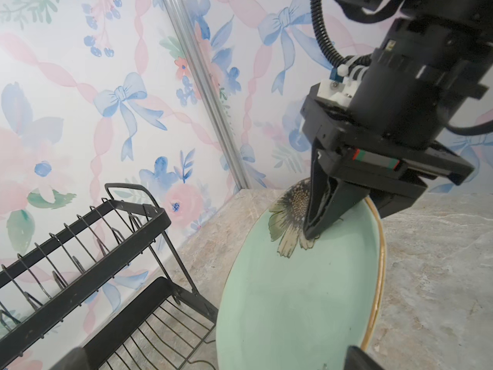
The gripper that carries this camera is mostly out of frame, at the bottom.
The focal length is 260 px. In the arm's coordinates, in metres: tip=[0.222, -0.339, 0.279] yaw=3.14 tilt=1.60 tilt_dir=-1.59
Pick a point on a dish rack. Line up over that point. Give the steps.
Dish rack: at (145, 353)
Where the gripper would land: below the image
Error right in the image: about -0.234 m
Error up in the image: about 0.260 m
Image right, in the arm's axes = (cos(yaw), sin(yaw)) = (cos(3.14), sin(3.14)) = (-1.000, 0.002)
Image up, in the arm's axes = (-sin(yaw), cos(yaw)) = (-0.002, -1.000)
Move = error right * image right + error up * image up = -0.234 * (-1.000, 0.002) + 0.260 * (-0.002, -1.000) = (0.233, -0.260) m
New position = tip + move = (0.222, -0.339) + (0.233, -0.260) = (0.455, -0.599) m
Distance to move = sqrt(0.233^2 + (-0.260)^2) = 0.349 m
Lined up to begin with (within 0.02 m)? 0.349 >= 0.02, so no
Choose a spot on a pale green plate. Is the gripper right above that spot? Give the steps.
Pale green plate: at (300, 304)
Where the gripper would land: below the image
Error right in the image: about 0.040 m
Error up in the image: about 0.103 m
Image right, in the arm's axes = (cos(yaw), sin(yaw)) = (cos(3.14), sin(3.14)) = (-1.000, 0.002)
Image up, in the arm's axes = (-sin(yaw), cos(yaw)) = (-0.002, -1.000)
Move = error right * image right + error up * image up = 0.040 * (-1.000, 0.002) + 0.103 * (-0.002, -1.000) = (-0.040, -0.103) m
New position = tip + move = (0.222, -0.339) + (-0.040, -0.103) = (0.182, -0.442) m
Distance to move = sqrt((-0.040)^2 + (-0.103)^2) = 0.110 m
Lined up (within 0.02 m)? 0.110 >= 0.02, so no
